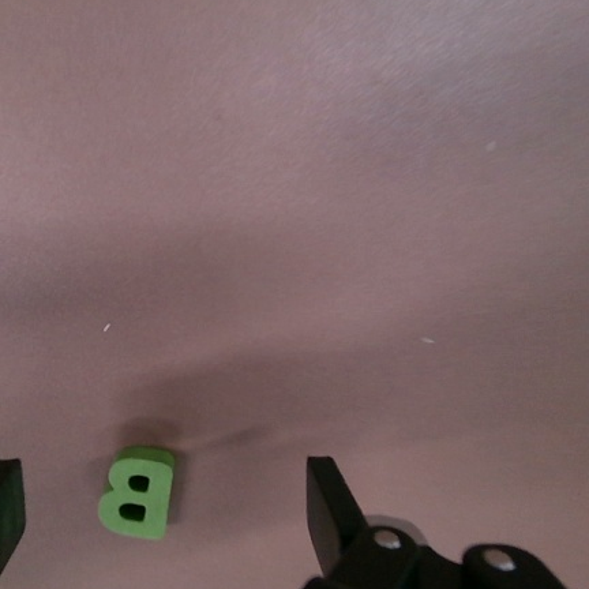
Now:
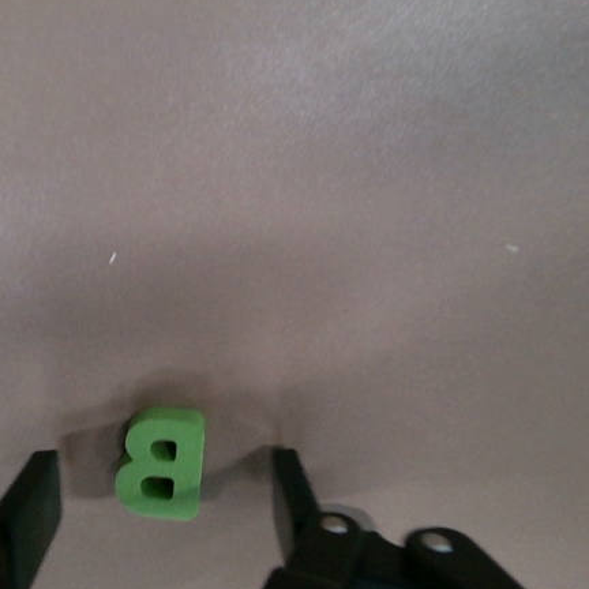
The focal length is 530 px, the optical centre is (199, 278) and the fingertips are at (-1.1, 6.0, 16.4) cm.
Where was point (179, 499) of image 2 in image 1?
[149, 522]
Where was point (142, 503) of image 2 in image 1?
[120, 523]
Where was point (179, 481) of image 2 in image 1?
[150, 509]
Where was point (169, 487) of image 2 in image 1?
[141, 512]
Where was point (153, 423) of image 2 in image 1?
[131, 461]
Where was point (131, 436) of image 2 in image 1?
[113, 469]
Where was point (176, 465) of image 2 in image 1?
[148, 496]
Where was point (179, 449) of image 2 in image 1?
[151, 483]
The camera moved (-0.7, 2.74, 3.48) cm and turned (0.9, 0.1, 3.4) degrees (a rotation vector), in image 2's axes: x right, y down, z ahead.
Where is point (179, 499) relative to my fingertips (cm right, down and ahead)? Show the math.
Same point in image 1: (149, 522)
Lens distortion: small
Without the rotation = (149, 522) rotated by (-0.9, -0.1, -3.4) degrees = (163, 535)
Parallax in y = 535 - 499 = 36 px
Pixels from centre = 535 - 278 = 257 px
Depth = (focal length × move down - pixels from centre × move ahead) / parallax = (530 × 2.74 - 257 × 3.48) / 36 = (1452.2 - 894.36) / 36 = 557.84 / 36 = 15.5 cm
Right of the camera = (x - centre x) × depth / focal length = (179 - 199) × 15.5 / 530 = -0.6 cm
Down from the camera = (y - centre y) × depth / focal length = (499 - 278) × 15.5 / 530 = 6.5 cm
From the fingertips = (right, down, depth) - fingertips = (-0.6, 6.5, 15.5) - (-1.1, 6.0, 16.4) = (0.5, 0.5, -0.9) cm
Would closing now pinch that exact spot? yes
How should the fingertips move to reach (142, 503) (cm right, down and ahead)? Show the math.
Same point in image 1: (120, 523)
Lens distortion: small
Without the rotation = (120, 523) rotated by (-0.9, -0.1, -3.4) degrees = (133, 538)
Parallax in y = 538 - 503 = 35 px
Pixels from centre = 538 - 278 = 260 px
Depth = (focal length × move down - pixels from centre × move ahead) / parallax = (530 × 2.74 - 260 × 3.48) / 35 = (1452.2 - 904.8) / 35 = 547.4 / 35 = 15.6 cm
Right of the camera = (x - centre x) × depth / focal length = (142 - 199) × 15.6 / 530 = -1.7 cm
Down from the camera = (y - centre y) × depth / focal length = (503 - 278) × 15.6 / 530 = 6.6 cm
From the fingertips = (right, down, depth) - fingertips = (-1.7, 6.6, 15.6) - (-1.1, 6.0, 16.4) = (-0.6, 0.6, -0.8) cm
Would closing now pinch that exact spot? yes
